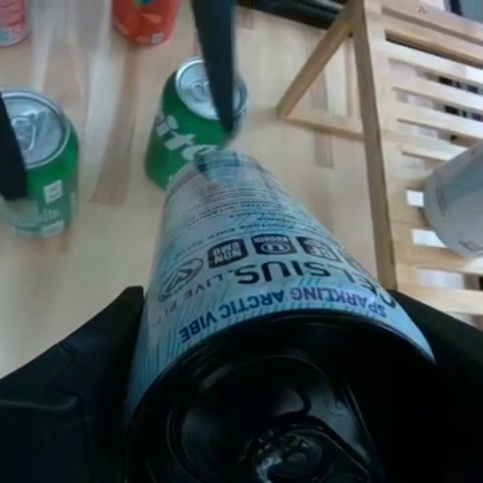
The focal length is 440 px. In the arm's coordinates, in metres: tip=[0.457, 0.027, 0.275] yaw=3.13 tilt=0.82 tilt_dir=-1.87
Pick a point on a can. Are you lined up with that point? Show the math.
Can: pixel (262, 302)
Spot straight below the gripper: (280, 312)
Offset right in the image ≈ -0.019 m
Offset up in the image ≈ -0.009 m, ignoring height (the point only appears above the landing spot because of the viewpoint)
Image right, in the arm's axes = (cos(yaw), sin(yaw)) = (cos(3.13), sin(3.13)) = (-1.000, 0.012)
Image up, in the arm's axes = (-sin(yaw), cos(yaw)) = (-0.012, -1.000)
Move = offset right * image right + offset up * image up = -0.019 * (-1.000, 0.012) + (-0.009) * (-0.012, -1.000) = (0.019, 0.009) m
New position = tip + move = (0.457, 0.027) + (0.019, 0.009) = (0.476, 0.036) m
Distance to move = sqrt(0.019^2 + 0.009^2) = 0.021 m
Lined up (within 0.02 m)? 0.021 >= 0.02, so no
